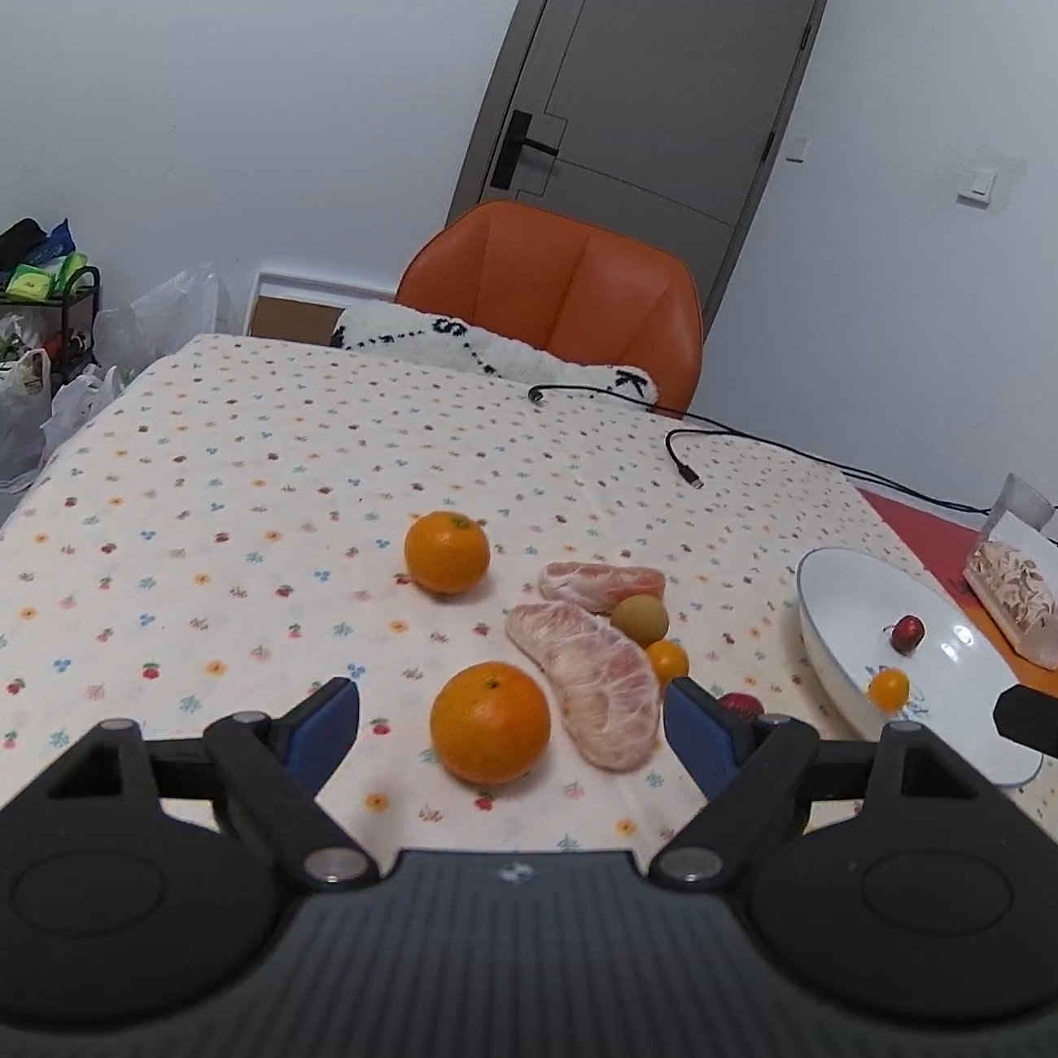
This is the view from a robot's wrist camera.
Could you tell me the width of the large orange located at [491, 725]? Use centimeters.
4.0 centimeters
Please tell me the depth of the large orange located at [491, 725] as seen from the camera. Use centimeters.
18.7 centimeters
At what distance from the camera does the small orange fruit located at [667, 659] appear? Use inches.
10.1 inches
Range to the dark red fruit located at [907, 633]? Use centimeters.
33.2 centimeters
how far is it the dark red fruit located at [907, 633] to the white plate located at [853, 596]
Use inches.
1.8 inches
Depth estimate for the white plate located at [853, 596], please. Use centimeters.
36.1 centimeters
